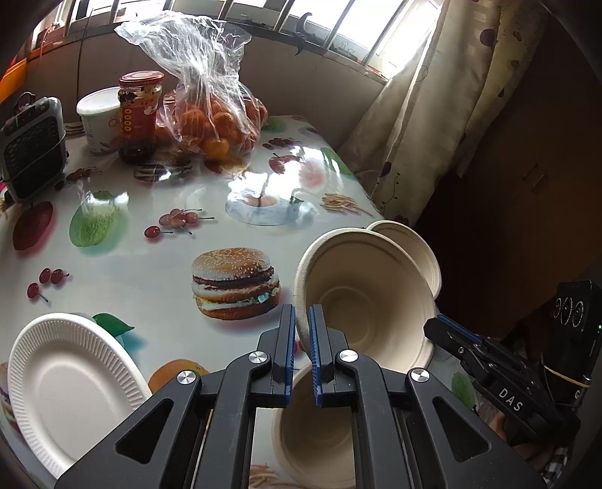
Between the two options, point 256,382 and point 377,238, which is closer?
point 256,382

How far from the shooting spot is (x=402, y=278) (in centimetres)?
19.1

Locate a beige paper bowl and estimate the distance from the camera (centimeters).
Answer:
(361,297), 20.1 centimeters

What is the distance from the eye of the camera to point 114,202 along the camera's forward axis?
21.9cm

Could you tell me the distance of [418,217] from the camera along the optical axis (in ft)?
1.79

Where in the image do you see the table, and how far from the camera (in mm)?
[158, 263], 208 mm

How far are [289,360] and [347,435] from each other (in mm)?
180

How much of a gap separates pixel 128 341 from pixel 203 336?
7.3 centimetres

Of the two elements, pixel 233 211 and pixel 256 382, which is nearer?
pixel 256 382

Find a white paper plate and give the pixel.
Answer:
[68, 388]

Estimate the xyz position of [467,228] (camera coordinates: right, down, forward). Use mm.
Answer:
(680, -96, 751)

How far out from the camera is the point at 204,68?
0.26 metres

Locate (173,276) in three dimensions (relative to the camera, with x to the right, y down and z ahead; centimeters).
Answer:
(-12.7, 2.4, 20.8)

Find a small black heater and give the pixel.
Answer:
[34, 147]

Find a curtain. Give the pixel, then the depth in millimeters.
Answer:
(425, 132), 423 millimeters

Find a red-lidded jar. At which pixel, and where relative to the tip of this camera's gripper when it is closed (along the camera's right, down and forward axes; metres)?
[139,117], offset (-0.213, -0.216, 0.083)

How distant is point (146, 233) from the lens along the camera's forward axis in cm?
21.8

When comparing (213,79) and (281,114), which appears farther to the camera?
(281,114)

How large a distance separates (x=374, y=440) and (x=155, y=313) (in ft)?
0.68

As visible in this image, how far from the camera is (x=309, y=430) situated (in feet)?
0.56

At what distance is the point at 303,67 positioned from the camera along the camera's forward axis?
0.46m

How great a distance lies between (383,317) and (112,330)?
0.827 ft

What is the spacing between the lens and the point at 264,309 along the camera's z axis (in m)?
0.23
